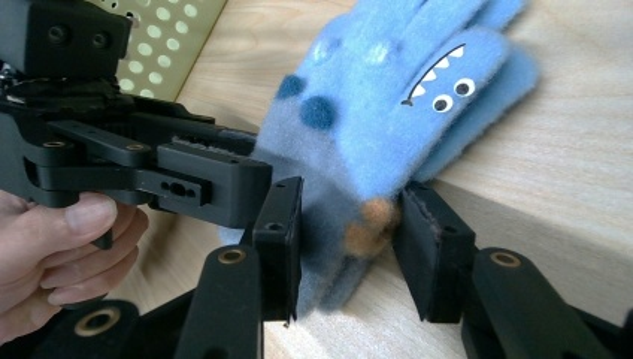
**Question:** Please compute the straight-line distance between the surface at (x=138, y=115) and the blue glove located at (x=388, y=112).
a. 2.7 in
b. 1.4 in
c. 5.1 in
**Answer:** c.

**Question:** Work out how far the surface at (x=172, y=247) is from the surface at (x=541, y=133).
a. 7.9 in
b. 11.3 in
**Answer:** a.

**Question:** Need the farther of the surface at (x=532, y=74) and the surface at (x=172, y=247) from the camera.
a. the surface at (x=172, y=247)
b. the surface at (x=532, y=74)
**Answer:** a.

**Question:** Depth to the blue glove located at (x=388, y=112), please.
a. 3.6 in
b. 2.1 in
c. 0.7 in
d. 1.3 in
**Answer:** a.

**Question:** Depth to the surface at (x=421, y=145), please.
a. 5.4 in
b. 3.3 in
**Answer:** b.

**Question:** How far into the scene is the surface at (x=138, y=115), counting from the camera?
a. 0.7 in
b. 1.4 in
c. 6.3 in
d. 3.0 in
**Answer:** c.

